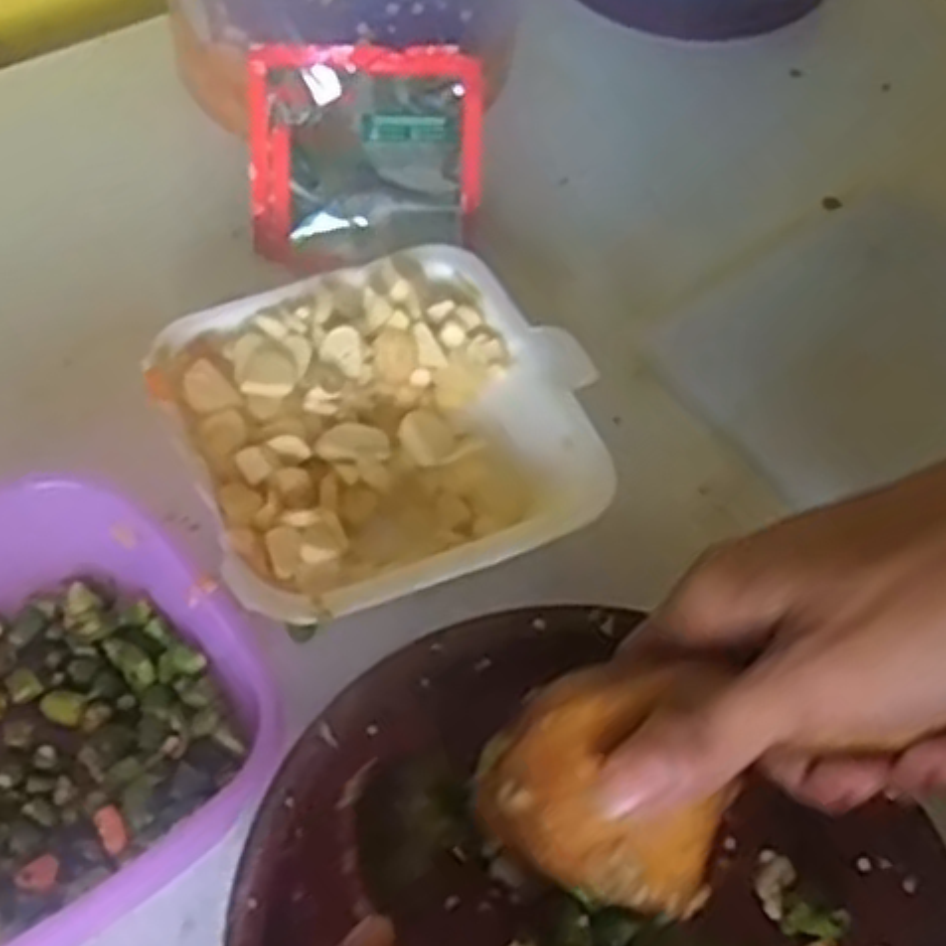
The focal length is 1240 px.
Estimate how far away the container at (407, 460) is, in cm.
41.3
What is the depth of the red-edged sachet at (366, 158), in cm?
46.5
